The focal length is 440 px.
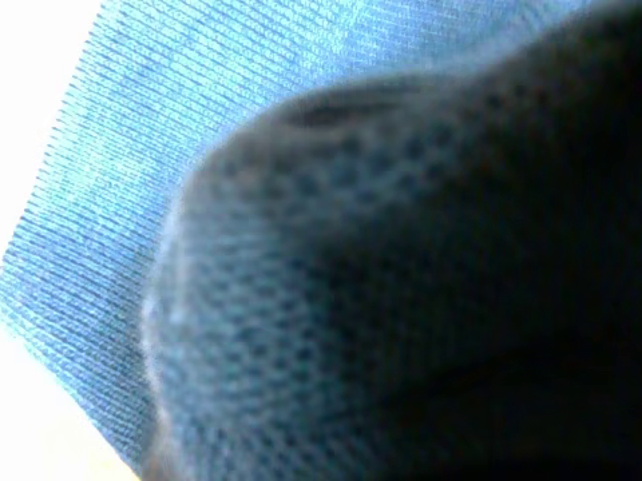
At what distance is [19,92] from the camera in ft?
0.25

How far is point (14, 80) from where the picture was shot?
76 millimetres

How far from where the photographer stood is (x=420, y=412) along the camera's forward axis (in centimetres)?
5.8

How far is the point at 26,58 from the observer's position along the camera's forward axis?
7.5cm

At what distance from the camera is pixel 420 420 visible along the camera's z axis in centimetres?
5.8

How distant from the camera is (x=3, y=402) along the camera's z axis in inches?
3.50
